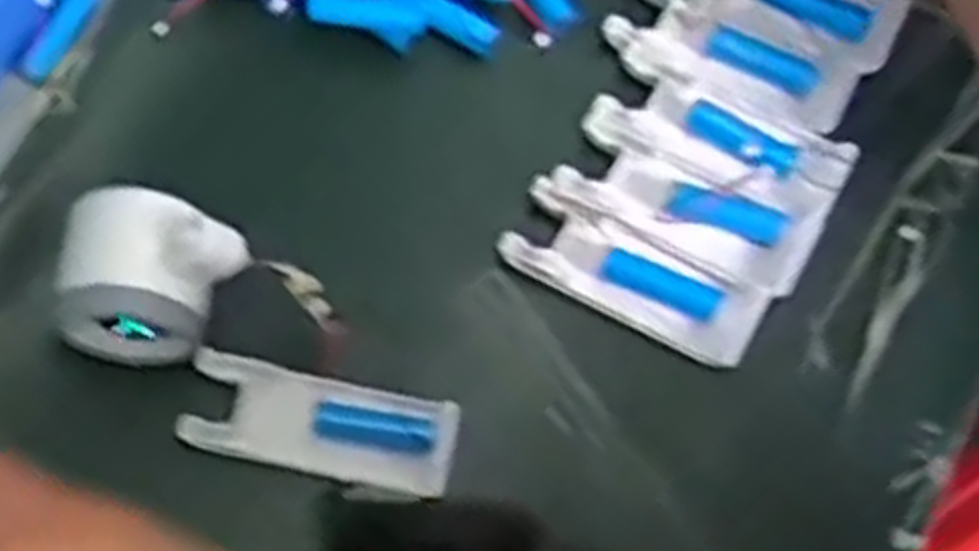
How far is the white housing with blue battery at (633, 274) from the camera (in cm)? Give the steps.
Edges: (502, 235), (745, 353)
Actual size ≈ 11.2 cm
Size in pixels = √((745 - 502)² + (353 - 235)²) = 270 px
Focal length ≈ 1330 px
Depth = focal length × actual size / size in pixels = 1330 × 11.2 / 270 = 55.2 cm
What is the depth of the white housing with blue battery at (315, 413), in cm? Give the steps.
Edges: (178, 415), (449, 475)
Actual size ≈ 11.0 cm
Size in pixels = √((449 - 178)² + (475 - 415)²) = 278 px
Depth = focal length × actual size / size in pixels = 1330 × 11.0 / 278 = 52.6 cm
